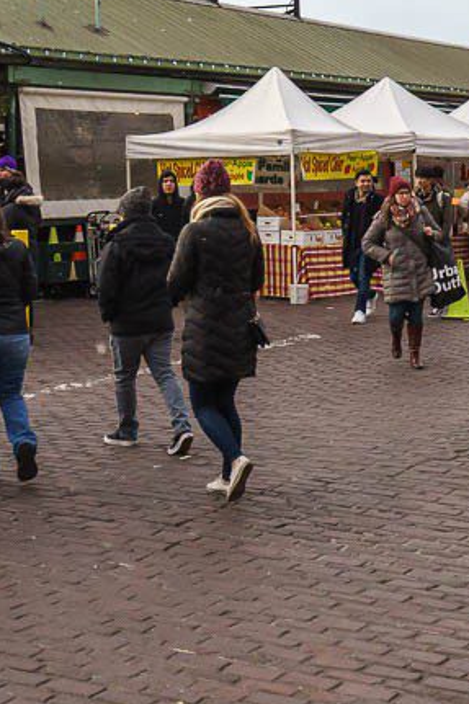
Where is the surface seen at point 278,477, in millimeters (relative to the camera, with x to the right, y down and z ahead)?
(277, 796, 8278)

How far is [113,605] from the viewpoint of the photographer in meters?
5.82

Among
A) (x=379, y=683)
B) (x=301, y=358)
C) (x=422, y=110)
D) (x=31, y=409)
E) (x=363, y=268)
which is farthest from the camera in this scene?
(x=422, y=110)

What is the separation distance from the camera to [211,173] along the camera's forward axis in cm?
795

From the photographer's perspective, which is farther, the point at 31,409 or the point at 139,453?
the point at 31,409

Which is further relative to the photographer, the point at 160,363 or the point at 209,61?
the point at 209,61

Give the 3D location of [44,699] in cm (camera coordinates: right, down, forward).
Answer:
(-70, 128, 479)

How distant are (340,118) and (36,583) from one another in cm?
1588

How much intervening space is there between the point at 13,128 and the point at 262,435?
1113 cm

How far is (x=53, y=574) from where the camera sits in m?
6.28

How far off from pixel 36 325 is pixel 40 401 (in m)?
5.25

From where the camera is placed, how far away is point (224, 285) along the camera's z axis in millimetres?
7585

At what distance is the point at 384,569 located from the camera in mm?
6376

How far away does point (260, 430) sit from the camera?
32.1ft

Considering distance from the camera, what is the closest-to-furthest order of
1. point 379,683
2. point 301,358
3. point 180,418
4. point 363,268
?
point 379,683 < point 180,418 < point 301,358 < point 363,268

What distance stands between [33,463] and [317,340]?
279 inches

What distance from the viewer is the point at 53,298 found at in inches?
772

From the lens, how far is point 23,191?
41.5ft

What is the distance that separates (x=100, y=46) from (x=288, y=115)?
15.4ft

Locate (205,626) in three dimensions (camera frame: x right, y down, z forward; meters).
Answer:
(-0.13, 1.16, 5.56)

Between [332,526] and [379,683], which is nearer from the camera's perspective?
[379,683]

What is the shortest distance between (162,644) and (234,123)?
13.9 metres

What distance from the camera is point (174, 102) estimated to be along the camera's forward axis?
72.4 feet
